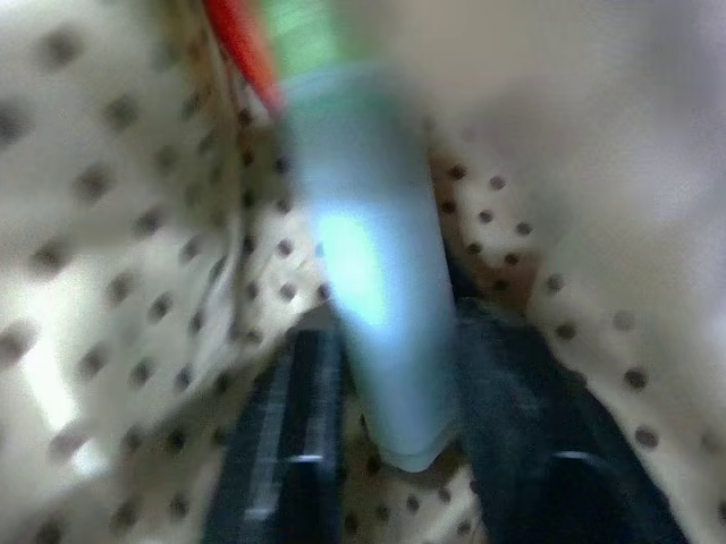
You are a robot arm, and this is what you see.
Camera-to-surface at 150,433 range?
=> approx. 78 mm
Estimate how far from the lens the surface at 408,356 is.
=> approx. 83 mm
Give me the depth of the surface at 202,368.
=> approx. 87 mm
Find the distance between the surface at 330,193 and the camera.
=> approx. 78 mm
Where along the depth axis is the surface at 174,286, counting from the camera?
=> approx. 85 mm
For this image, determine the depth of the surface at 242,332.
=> approx. 95 mm
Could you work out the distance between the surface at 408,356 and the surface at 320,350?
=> approx. 17 mm
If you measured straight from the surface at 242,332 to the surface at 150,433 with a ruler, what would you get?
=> approx. 26 mm
